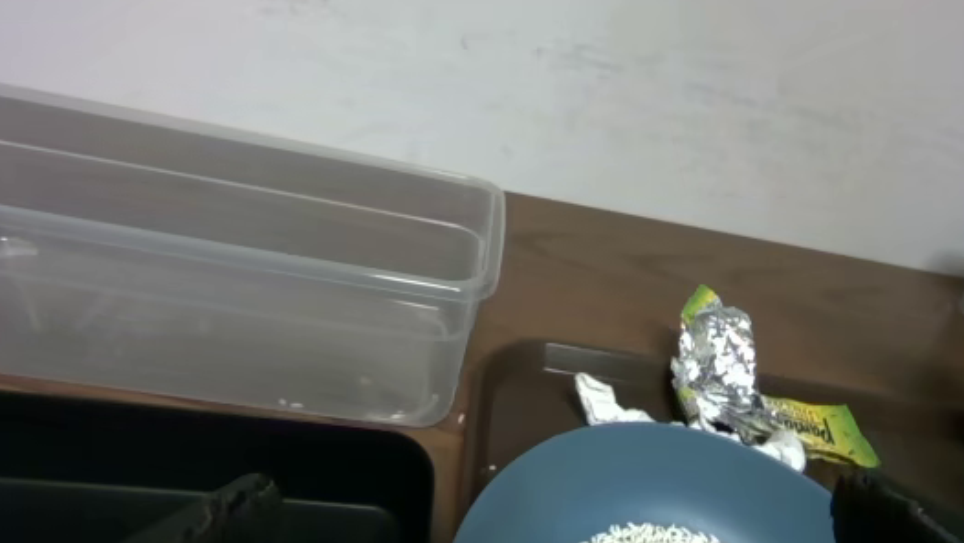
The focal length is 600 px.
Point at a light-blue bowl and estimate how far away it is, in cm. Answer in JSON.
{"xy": [607, 476], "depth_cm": 28.4}
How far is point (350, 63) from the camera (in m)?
0.541
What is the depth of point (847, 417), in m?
0.400
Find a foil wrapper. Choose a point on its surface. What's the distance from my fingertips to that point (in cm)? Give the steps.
Where the fingertips would meet: at (550, 504), depth ≈ 9.5 cm
Foil wrapper: at (717, 386), depth ≈ 36.0 cm
Forward = object depth − fingertip depth = 36.0 − 9.5 = 26.5 cm
Right of the fingertips ≈ 9.8 cm
Down from the fingertips ≈ 2.2 cm
Distance = √(forward² + right² + down²) = √(26.5² + 9.8² + 2.2²) = 28.3 cm
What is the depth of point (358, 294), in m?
0.267
